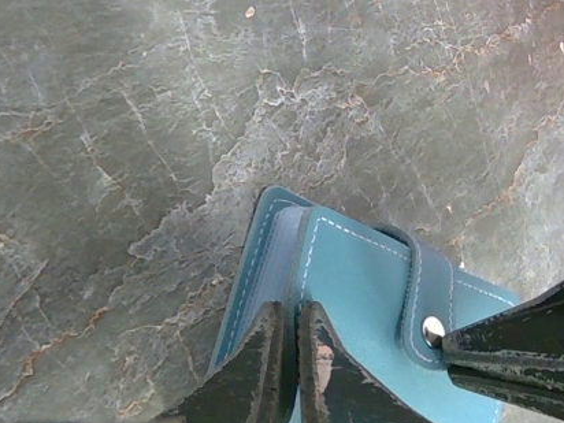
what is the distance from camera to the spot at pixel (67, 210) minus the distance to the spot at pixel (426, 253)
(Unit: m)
-0.033
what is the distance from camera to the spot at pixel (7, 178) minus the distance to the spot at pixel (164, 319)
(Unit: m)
-0.022
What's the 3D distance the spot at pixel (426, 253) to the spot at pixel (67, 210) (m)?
0.099
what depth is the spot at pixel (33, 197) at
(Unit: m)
0.136
